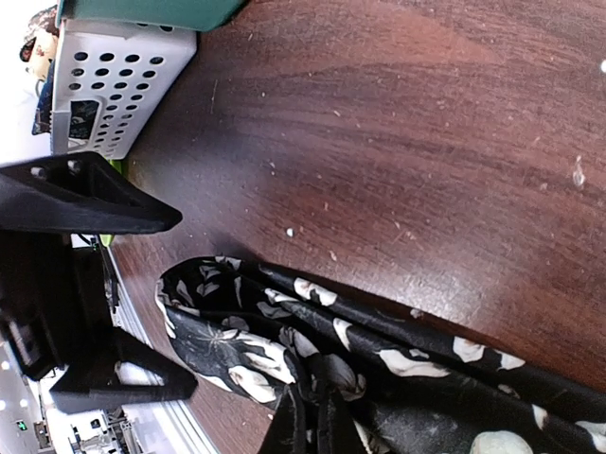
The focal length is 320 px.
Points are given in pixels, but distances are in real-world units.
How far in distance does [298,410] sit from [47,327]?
0.449 feet

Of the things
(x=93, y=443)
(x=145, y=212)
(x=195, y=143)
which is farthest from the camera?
(x=93, y=443)

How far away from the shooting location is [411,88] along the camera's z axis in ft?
0.256

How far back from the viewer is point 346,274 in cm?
9.9

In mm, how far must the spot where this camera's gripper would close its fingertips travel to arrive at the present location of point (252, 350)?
25

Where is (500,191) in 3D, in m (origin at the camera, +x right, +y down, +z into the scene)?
(0.044, -0.008, 0.064)

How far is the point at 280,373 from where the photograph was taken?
9.3 cm

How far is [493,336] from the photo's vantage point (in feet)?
0.217

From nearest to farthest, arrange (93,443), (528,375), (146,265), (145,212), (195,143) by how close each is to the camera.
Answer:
(528,375) → (145,212) → (195,143) → (146,265) → (93,443)

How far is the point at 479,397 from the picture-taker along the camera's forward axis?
0.200 ft

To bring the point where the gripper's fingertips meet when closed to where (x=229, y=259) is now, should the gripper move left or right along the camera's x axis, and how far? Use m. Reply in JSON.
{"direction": "left", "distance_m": 0.037}

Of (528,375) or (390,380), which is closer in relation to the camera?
(528,375)

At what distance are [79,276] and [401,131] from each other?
169 mm

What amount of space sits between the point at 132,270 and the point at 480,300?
0.339 metres

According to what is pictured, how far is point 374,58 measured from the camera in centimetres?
8.5

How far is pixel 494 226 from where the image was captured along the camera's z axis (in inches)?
2.59

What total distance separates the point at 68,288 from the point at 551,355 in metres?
0.202

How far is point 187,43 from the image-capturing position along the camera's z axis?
0.521 ft

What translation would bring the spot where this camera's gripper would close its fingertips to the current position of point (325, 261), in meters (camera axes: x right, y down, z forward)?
(0.004, -0.043, 0.014)

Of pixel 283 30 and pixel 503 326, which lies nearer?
pixel 503 326

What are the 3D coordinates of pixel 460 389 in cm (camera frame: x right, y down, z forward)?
(3.7, 4.0, 6.5)

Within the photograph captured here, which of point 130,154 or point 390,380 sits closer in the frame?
point 390,380

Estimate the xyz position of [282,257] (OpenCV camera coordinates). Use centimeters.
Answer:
(-1.0, 1.2, 12.1)

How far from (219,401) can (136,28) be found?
0.229 metres

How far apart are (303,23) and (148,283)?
254 mm

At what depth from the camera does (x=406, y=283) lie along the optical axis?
0.084 metres

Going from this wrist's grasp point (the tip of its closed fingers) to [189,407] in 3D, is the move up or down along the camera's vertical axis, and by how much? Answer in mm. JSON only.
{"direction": "down", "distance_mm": 101}
